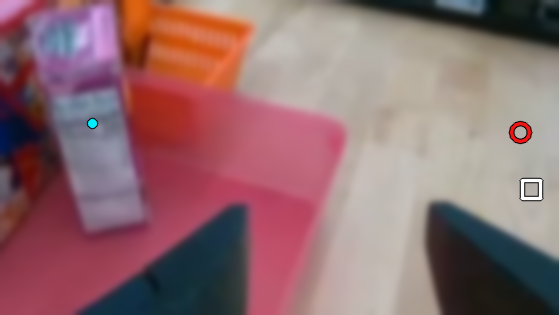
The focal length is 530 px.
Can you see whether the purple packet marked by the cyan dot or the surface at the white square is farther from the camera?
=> surface at the white square
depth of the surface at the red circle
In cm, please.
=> 44.4
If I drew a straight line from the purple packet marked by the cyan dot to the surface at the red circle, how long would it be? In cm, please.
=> 34.6
